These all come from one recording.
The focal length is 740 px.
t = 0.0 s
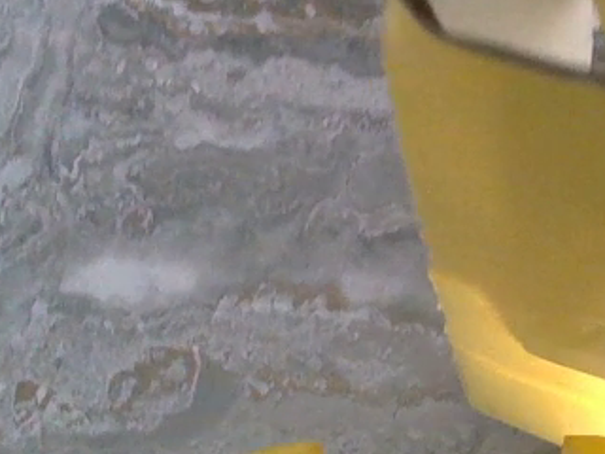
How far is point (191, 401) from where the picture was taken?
about 17.3 cm

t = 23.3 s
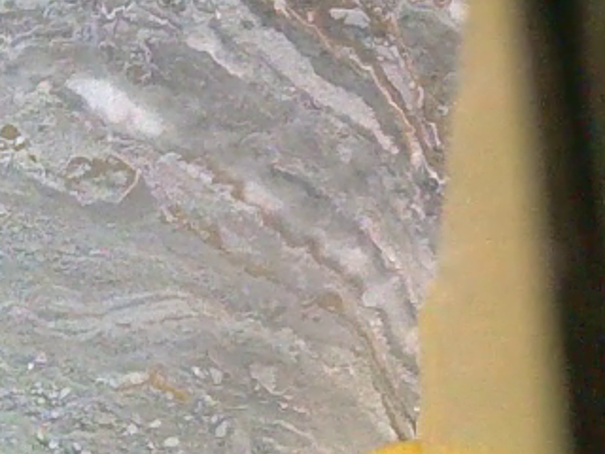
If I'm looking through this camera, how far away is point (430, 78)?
about 30.0 cm

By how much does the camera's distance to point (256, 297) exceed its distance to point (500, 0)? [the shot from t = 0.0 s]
about 11.5 cm

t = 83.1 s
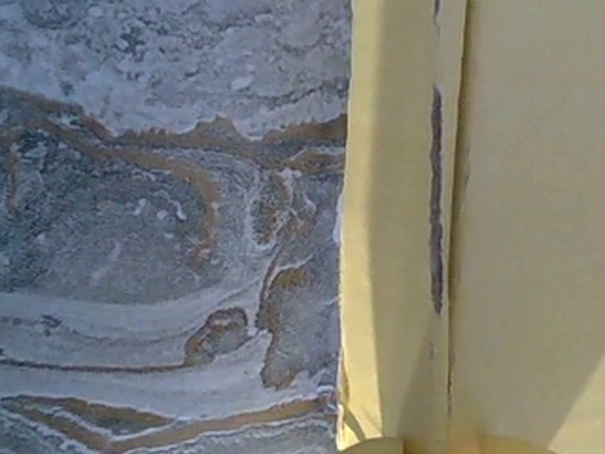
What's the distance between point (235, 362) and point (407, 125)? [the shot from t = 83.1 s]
about 4.5 cm

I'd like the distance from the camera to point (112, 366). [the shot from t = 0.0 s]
about 18.0 cm

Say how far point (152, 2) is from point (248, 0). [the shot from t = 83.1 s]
about 1.3 cm

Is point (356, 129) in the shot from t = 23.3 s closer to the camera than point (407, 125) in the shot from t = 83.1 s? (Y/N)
N

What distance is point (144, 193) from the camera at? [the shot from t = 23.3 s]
about 25.9 cm

